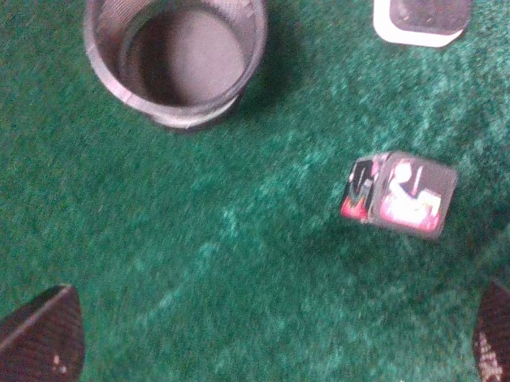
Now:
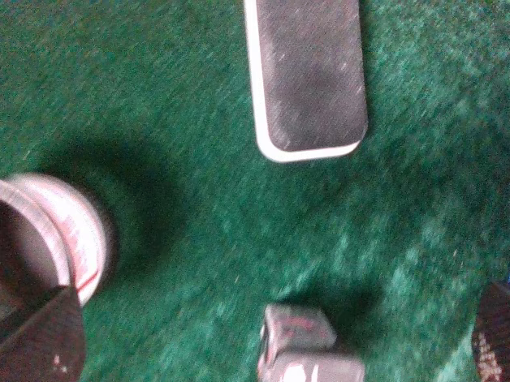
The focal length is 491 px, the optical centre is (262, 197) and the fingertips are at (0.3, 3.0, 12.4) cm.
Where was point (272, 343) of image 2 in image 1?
[379, 158]
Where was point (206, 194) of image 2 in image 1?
[322, 58]
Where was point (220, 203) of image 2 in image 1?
[332, 69]
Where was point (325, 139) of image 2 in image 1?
[436, 20]
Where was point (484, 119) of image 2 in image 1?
out of view
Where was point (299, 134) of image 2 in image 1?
[416, 12]
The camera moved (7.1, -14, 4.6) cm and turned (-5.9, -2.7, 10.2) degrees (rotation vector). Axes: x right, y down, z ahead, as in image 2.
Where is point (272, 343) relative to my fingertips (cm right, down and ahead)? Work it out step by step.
Match in image 1: (379, 158)
Lens distortion: small
With the camera's turn undone = (379, 158) rotated by (5.9, 2.7, -10.2) degrees = (392, 83)
Shift in y = 83 - 343 = -260 px
Pixels from centre = 83 - 197 = -114 px
Depth = (focal length × move down - pixels from centre × move ahead) / shift = (491 × (-14) - (-114) × 4.6) / (-260) = (-6874 - (-524.4)) / (-260) = -6349.6 / (-260) = 24.4 cm
Right of the camera = (x - centre x) × depth / focal length = (272 - 262) × 24.4 / 491 = 0.5 cm
Down from the camera = (y - centre y) × depth / focal length = (343 - 197) × 24.4 / 491 = 7.3 cm
Offset = (right, down, depth) - fingertips = (0.5, 7.3, 24.4) - (0.3, 3.0, 12.4) = (0.2, 4.3, 12.0) cm
Between the fingers? no
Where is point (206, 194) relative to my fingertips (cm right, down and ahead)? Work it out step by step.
Match in image 1: (322, 58)
Lens distortion: small
With the camera's turn undone = (322, 58) rotated by (5.9, 2.7, -10.2) degrees = (317, -10)
Shift in y = -10 - 194 = -204 px
Pixels from centre = -10 - 197 = -207 px
Depth = (focal length × move down - pixels from centre × move ahead) / shift = (491 × (-14) - (-207) × 4.6) / (-204) = (-6874 - (-952.2)) / (-204) = -5921.8 / (-204) = 29.0 cm
Right of the camera = (x - centre x) × depth / focal length = (206 - 262) × 29.0 / 491 = -3.3 cm
Down from the camera = (y - centre y) × depth / focal length = (194 - 197) × 29.0 / 491 = -0.2 cm
Offset = (right, down, depth) - fingertips = (-3.3, -0.2, 29.0) - (0.3, 3.0, 12.4) = (-3.6, -3.2, 16.6) cm
Between the fingers? no
